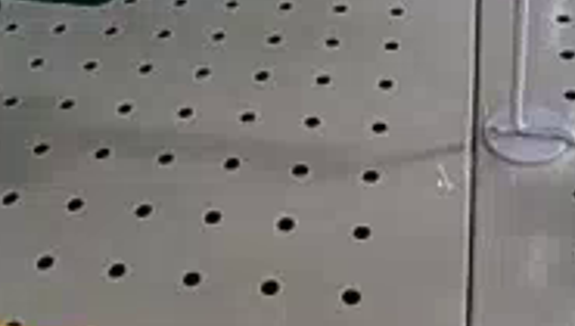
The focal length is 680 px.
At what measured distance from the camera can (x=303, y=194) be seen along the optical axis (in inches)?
10.70

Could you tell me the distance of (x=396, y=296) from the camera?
0.234 metres

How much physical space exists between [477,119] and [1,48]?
0.803 ft

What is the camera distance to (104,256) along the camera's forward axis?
0.257 m

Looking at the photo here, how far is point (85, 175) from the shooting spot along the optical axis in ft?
0.946

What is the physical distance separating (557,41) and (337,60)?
10.8 centimetres

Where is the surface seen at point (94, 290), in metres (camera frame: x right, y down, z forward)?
(-0.070, 0.047, 0.246)

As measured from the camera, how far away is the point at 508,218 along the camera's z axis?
0.254 meters

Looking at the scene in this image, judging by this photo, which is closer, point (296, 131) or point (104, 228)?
point (104, 228)

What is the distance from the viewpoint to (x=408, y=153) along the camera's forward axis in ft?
0.926

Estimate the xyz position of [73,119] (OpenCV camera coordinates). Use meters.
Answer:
(-0.098, -0.020, 0.315)

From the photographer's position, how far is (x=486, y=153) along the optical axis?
27.9cm

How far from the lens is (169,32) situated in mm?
360

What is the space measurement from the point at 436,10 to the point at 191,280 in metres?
0.195

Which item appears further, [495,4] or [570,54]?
[495,4]

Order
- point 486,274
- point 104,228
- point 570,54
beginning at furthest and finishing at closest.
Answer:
point 570,54 > point 104,228 > point 486,274

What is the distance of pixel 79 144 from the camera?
30.2 cm

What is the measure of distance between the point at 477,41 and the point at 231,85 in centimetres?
12.2

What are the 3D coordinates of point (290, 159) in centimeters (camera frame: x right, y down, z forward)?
(0.2, -0.1, 28.6)

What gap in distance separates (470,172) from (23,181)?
187 millimetres

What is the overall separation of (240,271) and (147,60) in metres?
0.142

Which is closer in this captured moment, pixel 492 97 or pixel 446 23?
pixel 492 97

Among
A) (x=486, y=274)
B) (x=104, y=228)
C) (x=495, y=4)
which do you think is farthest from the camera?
(x=495, y=4)
